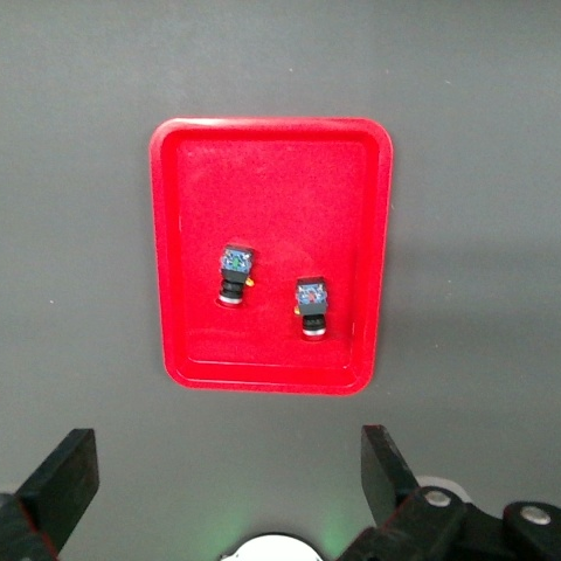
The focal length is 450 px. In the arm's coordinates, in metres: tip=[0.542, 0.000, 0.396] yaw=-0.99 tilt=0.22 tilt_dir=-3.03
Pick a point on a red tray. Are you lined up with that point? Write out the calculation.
Red tray: pixel (168, 234)
Spot straight below the gripper: (283, 243)
Gap right in the image ≈ -0.133 m
Gap up in the image ≈ 0.016 m
Image right, in the arm's axes = (cos(yaw), sin(yaw)) = (cos(-0.99), sin(-0.99)) = (0.549, -0.836)
Image up, in the arm's axes = (-sin(yaw), cos(yaw)) = (0.836, 0.549)
Move = gap right * image right + gap up * image up = -0.133 * (0.549, -0.836) + 0.016 * (0.836, 0.549) = (-0.060, 0.120) m
Target = tip + move = (0.542, 0.000) + (-0.060, 0.120) = (0.482, 0.120) m
Length of the move = sqrt((-0.060)^2 + 0.120^2) = 0.134 m
Lined up (within 0.02 m)? 0.134 >= 0.02, so no
